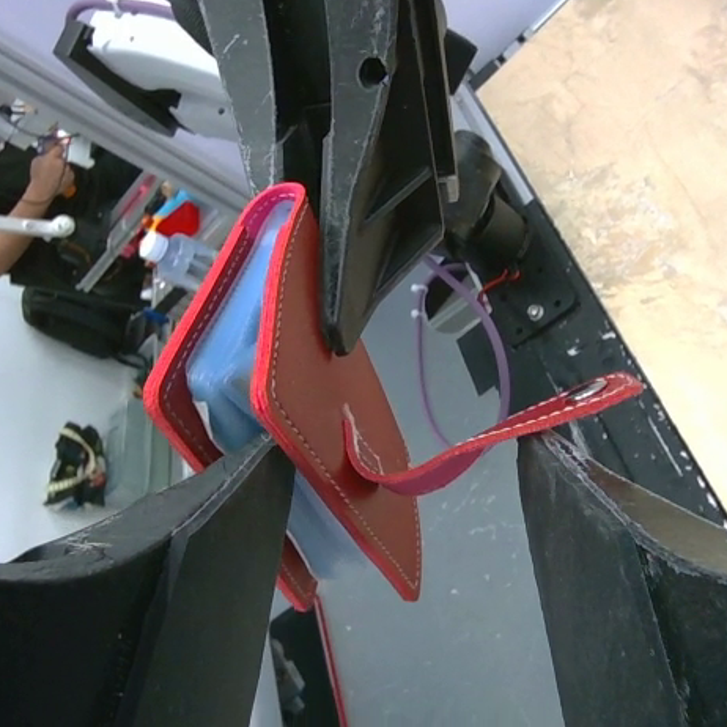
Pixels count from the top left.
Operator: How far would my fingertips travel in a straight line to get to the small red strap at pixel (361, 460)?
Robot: It measures 20 millimetres.
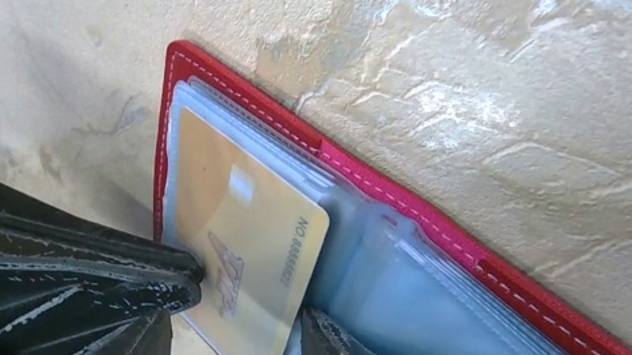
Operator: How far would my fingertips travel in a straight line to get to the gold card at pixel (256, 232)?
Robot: It measures 26 millimetres.
